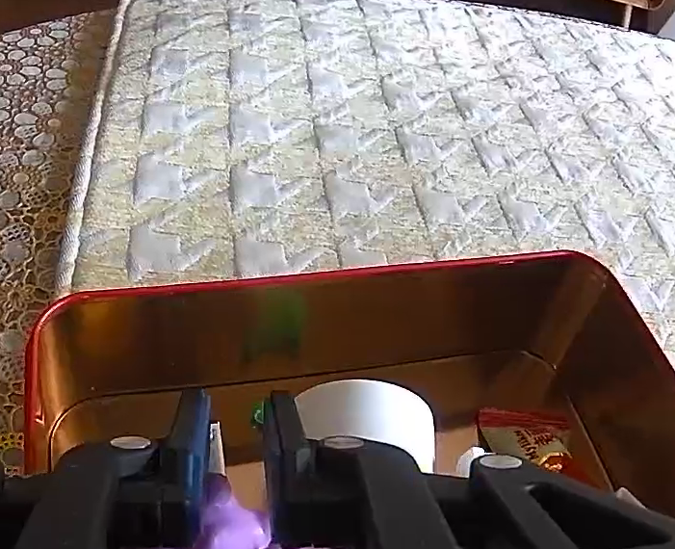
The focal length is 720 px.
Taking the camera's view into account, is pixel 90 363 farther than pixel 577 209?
No

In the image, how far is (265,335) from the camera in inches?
8.46

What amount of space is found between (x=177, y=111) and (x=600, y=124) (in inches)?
9.94

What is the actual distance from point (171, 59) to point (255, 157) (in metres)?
0.086

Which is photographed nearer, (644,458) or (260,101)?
(644,458)

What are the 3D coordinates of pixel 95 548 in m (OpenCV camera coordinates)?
(-0.025, 0.030, 0.070)

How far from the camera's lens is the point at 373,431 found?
184 mm

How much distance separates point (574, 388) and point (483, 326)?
0.043m

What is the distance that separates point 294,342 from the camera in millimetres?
222

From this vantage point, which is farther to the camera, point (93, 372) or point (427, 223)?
point (427, 223)

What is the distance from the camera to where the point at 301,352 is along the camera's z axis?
0.226 m

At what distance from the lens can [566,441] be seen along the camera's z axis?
8.81 inches

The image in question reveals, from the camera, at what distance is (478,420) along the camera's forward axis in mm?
244

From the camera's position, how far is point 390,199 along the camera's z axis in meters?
0.332

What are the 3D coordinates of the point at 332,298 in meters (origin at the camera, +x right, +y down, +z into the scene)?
(-0.001, 0.007, 0.211)

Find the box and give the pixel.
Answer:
(633, 387)

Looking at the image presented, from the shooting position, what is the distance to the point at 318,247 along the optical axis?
0.303 m

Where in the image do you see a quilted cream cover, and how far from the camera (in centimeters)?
(436, 133), 37.8 centimeters

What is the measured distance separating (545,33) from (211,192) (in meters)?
0.311
